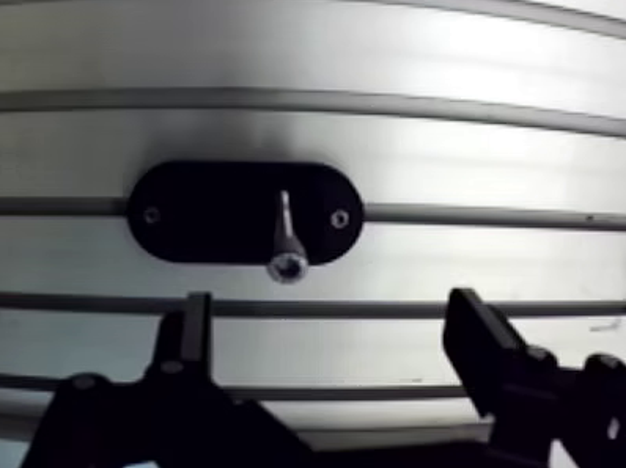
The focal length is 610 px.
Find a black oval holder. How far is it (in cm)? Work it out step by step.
Location: (244, 211)
Endpoints: (126, 219), (363, 224)
Span in the image = √((363 − 126)² + (224 − 219)²) = 237 px
Real span ≈ 10.4 cm
Distance from the camera = focal length × real span / span in the image = 610 × 10.4 / 237 = 26.8 cm
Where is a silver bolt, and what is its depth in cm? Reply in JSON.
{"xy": [283, 241], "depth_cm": 22.7}
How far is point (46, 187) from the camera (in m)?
0.270
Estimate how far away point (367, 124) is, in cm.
25.7
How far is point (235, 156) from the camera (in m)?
0.264
